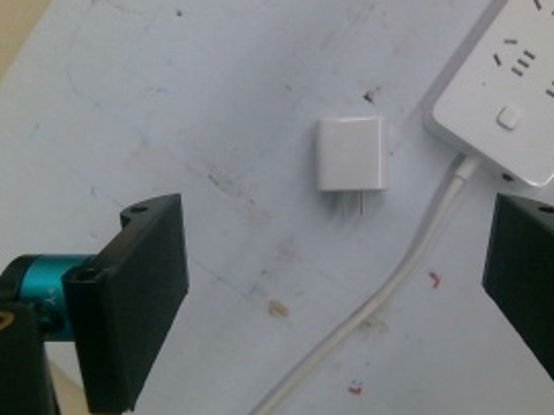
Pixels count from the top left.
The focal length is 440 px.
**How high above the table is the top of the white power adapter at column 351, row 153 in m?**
About 0.023m

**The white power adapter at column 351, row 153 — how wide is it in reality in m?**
About 0.046m

